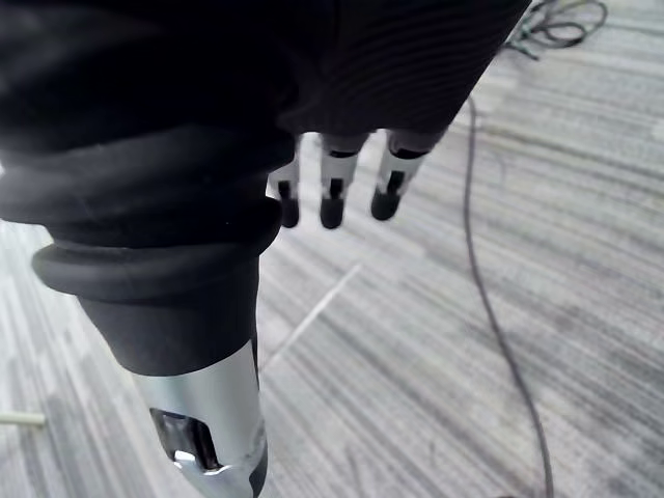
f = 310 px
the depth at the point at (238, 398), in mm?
~77 millimeters
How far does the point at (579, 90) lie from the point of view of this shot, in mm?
~566 millimeters
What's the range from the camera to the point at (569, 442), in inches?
~14.2 inches
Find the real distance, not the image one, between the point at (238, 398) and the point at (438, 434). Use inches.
~16.3 inches
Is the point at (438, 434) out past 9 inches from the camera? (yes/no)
yes
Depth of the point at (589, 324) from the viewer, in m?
~0.406 meters
